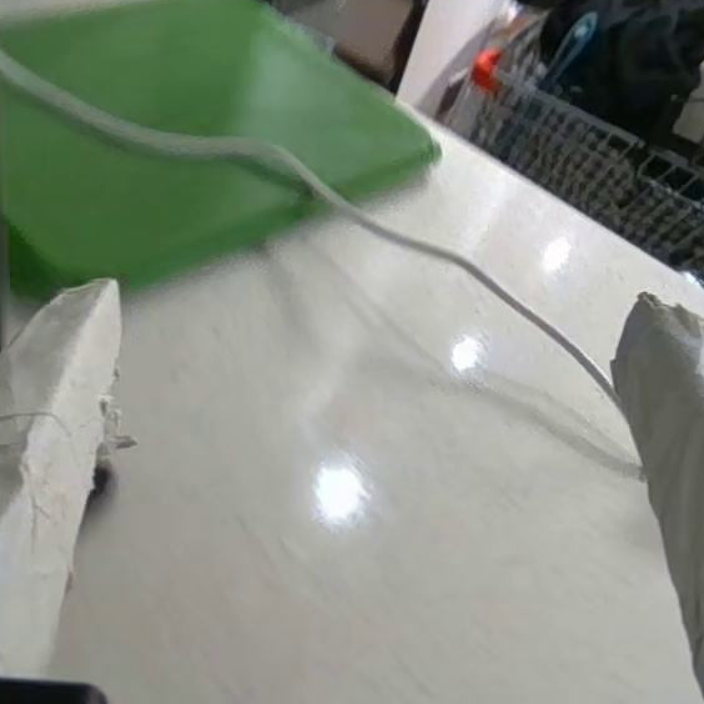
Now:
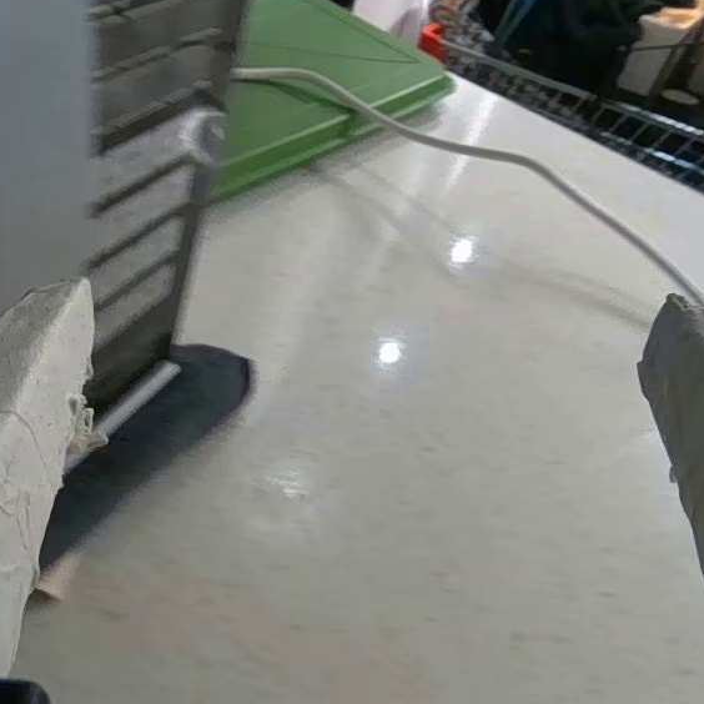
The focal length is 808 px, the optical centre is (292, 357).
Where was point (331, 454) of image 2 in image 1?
[168, 568]
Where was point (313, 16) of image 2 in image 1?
[303, 74]
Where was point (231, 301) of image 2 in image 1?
[121, 394]
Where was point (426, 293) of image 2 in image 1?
[328, 395]
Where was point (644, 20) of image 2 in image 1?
out of view
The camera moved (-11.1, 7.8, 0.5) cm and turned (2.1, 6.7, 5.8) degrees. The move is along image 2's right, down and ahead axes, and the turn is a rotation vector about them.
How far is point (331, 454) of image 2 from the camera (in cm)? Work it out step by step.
In image 1: (168, 568)
Lens distortion: small
With the camera's turn undone = (168, 568) rotated by (-2.1, -6.7, -5.8) degrees = (92, 622)
Shift in x = 92 - 331 = -239 px
Pixels from centre = 92 - 292 = -200 px
Depth = (focal length * move right - pixels from centre * move ahead) / shift = (808 * (-11.1) - (-200) * 0.5) / (-239) = (-8968.8 - (-100)) / (-239) = -8868.8 / (-239) = 37.1 cm
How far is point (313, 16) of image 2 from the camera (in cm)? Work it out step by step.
In image 1: (303, 74)
Lens distortion: small
With the camera's turn undone = (303, 74) rotated by (-2.1, -6.7, -5.8) degrees = (182, 110)
Shift in x = 182 - 313 = -131 px
Pixels from centre = 182 - 292 = -110 px
Depth = (focal length * move right - pixels from centre * move ahead) / shift = (808 * (-11.1) - (-110) * 0.5) / (-131) = (-8968.8 - (-55)) / (-131) = -8913.8 / (-131) = 68.0 cm
